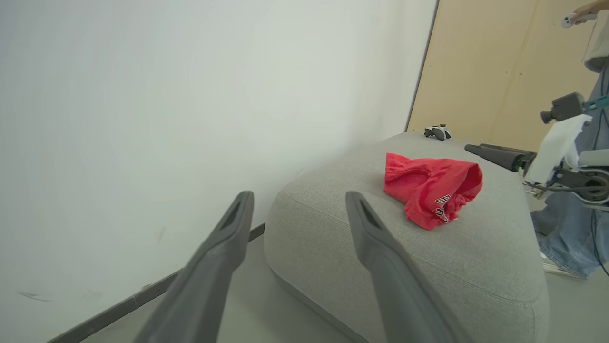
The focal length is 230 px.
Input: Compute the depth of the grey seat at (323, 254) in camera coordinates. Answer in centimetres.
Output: 48.9 cm
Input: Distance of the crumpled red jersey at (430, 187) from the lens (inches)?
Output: 16.9 in
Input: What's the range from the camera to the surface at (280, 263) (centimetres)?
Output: 58.7 cm
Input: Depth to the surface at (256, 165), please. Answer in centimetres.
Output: 80.3 cm
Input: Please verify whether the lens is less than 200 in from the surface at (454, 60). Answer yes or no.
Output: Yes
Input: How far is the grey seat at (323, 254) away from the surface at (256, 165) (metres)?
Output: 0.433 m
